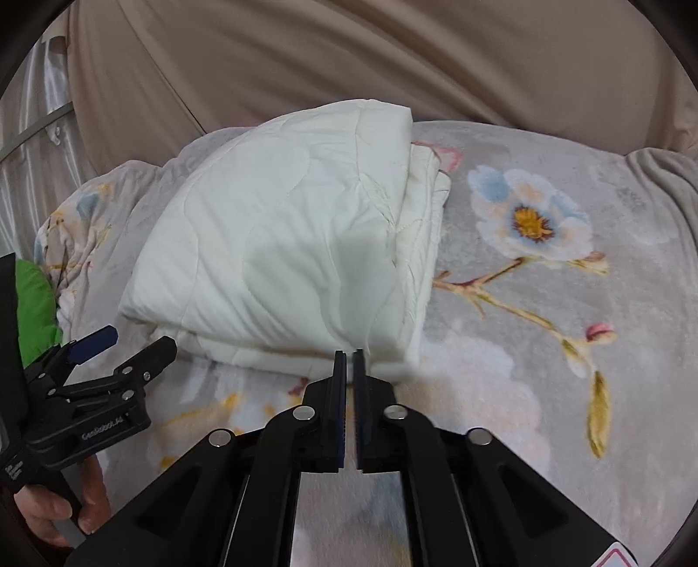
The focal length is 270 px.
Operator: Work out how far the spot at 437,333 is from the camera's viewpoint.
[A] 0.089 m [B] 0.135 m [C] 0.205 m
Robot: [C] 0.205 m
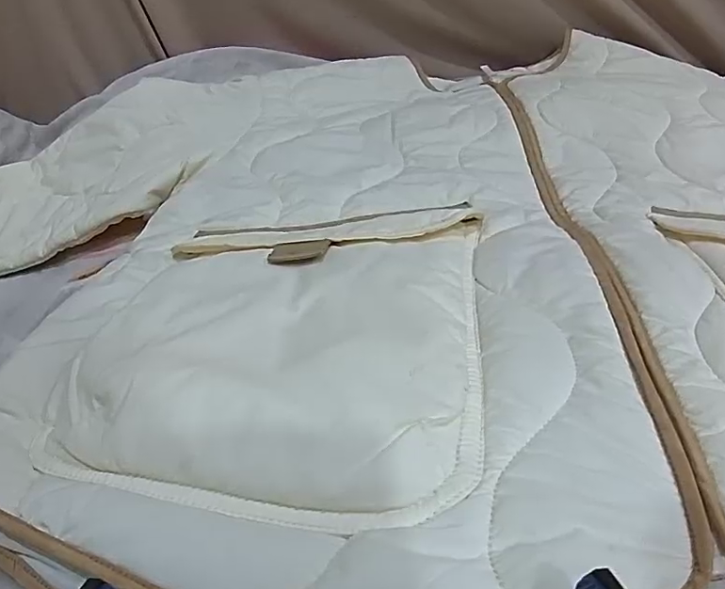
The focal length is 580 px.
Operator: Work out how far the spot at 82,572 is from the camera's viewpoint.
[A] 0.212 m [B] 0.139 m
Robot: [B] 0.139 m
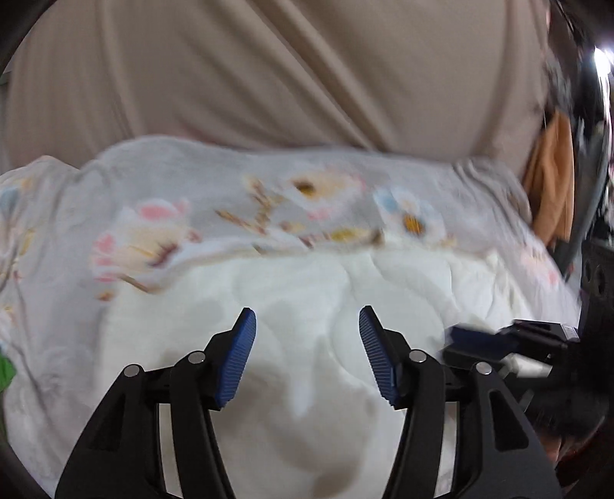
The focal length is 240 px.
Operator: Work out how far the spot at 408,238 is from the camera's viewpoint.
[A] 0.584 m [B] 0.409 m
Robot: [B] 0.409 m
